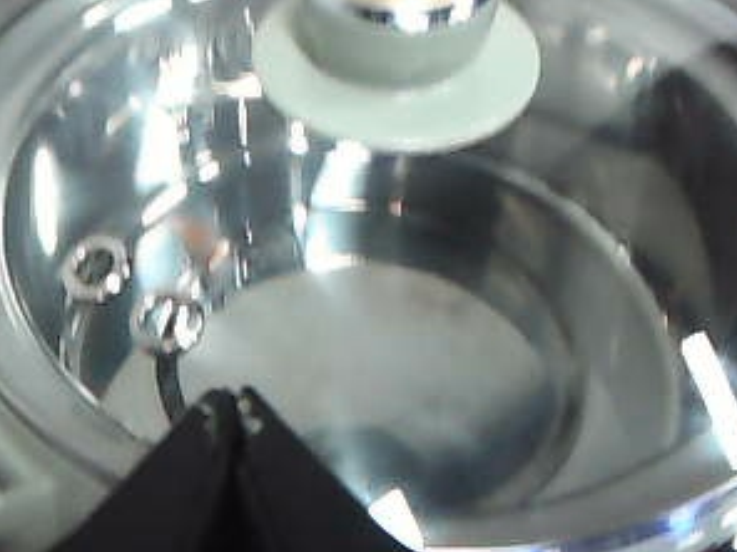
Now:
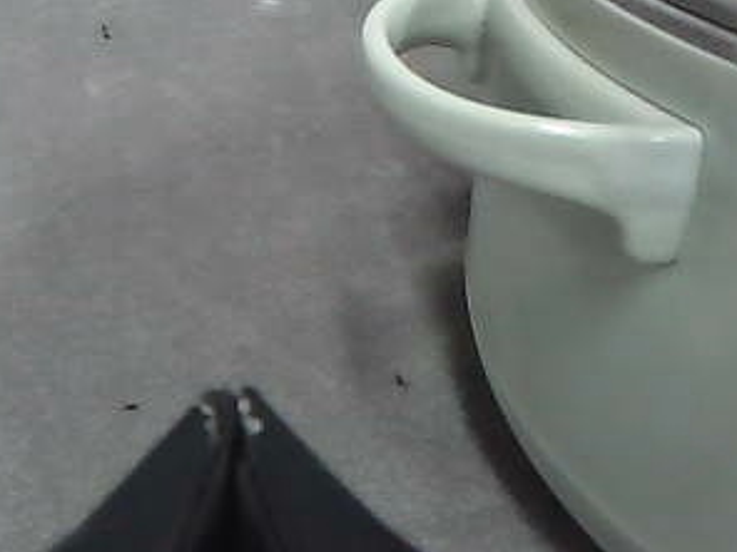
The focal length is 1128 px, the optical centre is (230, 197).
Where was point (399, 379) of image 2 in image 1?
out of view
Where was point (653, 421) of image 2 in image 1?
out of view
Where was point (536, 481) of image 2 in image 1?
out of view
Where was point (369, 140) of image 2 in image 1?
out of view
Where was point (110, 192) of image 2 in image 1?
out of view
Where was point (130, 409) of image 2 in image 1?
out of view
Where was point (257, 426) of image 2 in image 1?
on the gripper
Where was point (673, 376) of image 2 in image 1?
out of view
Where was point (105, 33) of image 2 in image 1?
out of view
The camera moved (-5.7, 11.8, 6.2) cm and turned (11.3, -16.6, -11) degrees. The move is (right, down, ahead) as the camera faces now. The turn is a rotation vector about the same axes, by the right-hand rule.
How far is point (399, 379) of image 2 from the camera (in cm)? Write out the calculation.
In image 1: out of view, so can't triangulate
Estimated depth ≈ 31.0 cm
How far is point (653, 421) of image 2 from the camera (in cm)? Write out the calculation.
In image 1: out of view, so can't triangulate
Estimated depth ≈ 20.5 cm
